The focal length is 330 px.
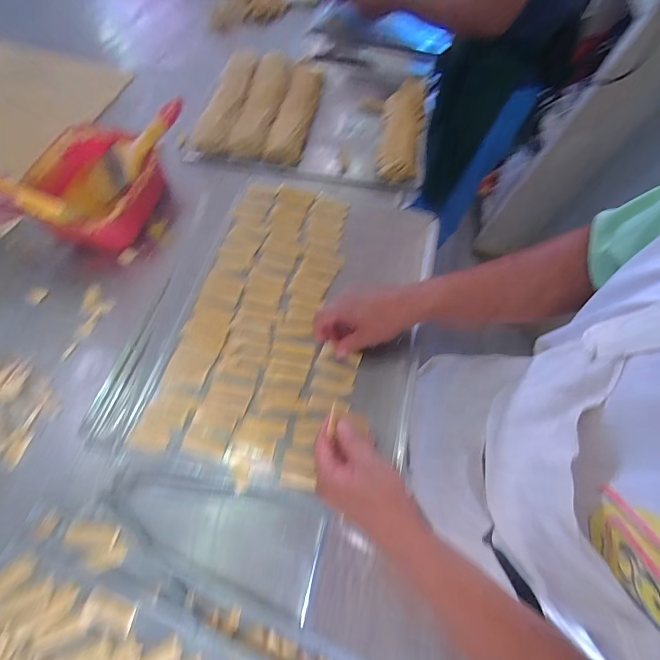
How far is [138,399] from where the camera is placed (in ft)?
1.365

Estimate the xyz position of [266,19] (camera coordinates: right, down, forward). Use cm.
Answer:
(-16.4, -80.1, 84.1)

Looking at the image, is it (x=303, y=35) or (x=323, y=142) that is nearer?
(x=323, y=142)

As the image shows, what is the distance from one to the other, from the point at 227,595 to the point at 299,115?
2.561 ft

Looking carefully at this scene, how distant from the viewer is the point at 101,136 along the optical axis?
520 millimetres

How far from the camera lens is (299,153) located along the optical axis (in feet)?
2.035

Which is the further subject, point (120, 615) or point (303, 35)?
point (303, 35)

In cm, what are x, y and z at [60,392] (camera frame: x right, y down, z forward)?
(-36.2, 8.4, 43.7)

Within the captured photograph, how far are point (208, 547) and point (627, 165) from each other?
162.0 centimetres

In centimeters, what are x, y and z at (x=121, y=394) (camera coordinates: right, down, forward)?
(-27.7, 8.5, 43.4)

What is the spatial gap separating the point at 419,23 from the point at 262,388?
32.34 inches

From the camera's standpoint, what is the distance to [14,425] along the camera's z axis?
0.421 meters

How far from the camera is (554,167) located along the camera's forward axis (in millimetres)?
1153

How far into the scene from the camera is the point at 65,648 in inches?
12.78

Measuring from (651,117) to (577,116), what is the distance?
0.205m

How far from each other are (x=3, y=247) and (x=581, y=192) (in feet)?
5.551

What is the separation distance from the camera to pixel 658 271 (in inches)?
60.85

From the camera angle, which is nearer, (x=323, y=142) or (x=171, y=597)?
(x=171, y=597)

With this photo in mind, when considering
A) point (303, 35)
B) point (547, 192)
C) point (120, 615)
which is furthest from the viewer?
point (547, 192)

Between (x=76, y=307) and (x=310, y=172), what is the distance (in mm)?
446

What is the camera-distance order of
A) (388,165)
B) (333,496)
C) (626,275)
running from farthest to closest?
(626,275), (388,165), (333,496)

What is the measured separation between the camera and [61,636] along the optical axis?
1.074 ft

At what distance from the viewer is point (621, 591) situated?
0.178 meters
